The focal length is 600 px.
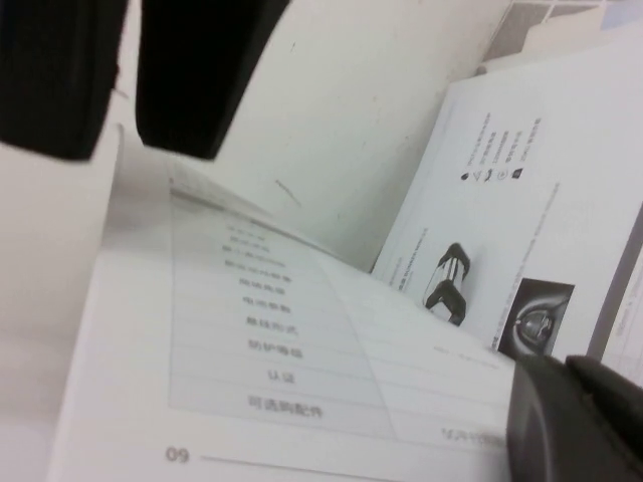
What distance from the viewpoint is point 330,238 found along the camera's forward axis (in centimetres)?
45.1

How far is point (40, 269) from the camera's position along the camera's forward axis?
38.8 centimetres

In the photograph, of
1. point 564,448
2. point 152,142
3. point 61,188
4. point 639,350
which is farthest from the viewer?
point 61,188

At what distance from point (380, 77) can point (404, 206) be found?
9.4 centimetres

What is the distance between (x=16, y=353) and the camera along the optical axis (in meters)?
0.396

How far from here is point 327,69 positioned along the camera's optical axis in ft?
1.329

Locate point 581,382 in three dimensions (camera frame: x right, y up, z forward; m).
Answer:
(0.042, -0.022, 0.099)

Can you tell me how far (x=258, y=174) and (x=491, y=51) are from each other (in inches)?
7.65

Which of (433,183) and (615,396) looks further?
(433,183)

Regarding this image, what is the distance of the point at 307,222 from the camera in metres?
0.440

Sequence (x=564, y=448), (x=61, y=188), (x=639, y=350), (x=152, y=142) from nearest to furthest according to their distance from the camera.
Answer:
1. (x=564, y=448)
2. (x=152, y=142)
3. (x=639, y=350)
4. (x=61, y=188)

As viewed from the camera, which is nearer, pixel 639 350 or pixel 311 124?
pixel 639 350

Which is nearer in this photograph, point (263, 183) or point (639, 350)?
point (639, 350)

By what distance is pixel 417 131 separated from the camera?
1.473 feet

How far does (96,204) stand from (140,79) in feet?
0.880

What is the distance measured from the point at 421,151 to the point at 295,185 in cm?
10.2

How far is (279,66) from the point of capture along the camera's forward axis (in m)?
0.393

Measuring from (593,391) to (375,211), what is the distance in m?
0.366

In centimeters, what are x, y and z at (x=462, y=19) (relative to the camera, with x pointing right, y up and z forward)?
(10.2, 16.2, 43.1)

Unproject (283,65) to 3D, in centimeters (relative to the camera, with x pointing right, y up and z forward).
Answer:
(-2.2, 11.8, 39.3)

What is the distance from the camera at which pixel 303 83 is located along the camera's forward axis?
0.402m

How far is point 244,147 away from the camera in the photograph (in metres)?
0.401
